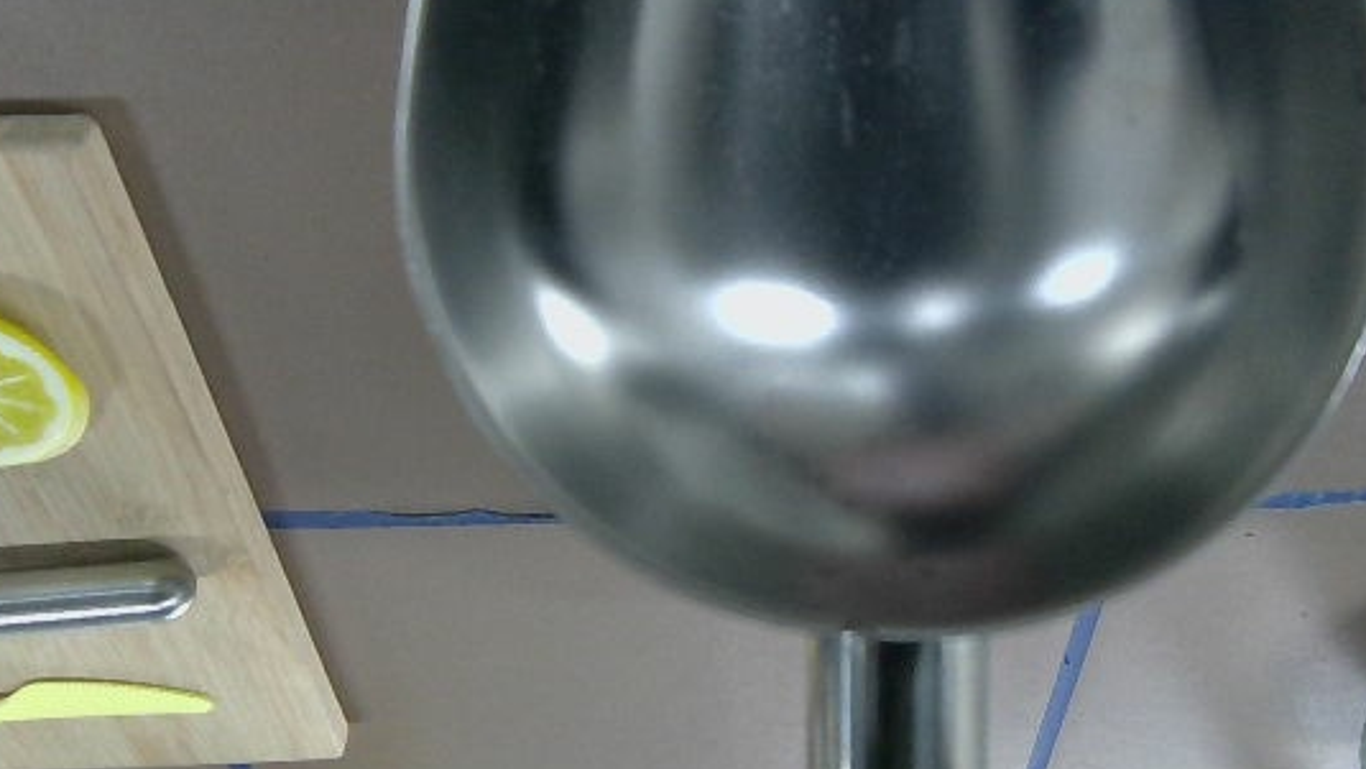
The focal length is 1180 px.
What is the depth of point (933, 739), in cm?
9.5
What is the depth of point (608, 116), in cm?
11.5
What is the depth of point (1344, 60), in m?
0.12
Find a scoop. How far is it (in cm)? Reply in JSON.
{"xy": [894, 111], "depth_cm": 11.3}
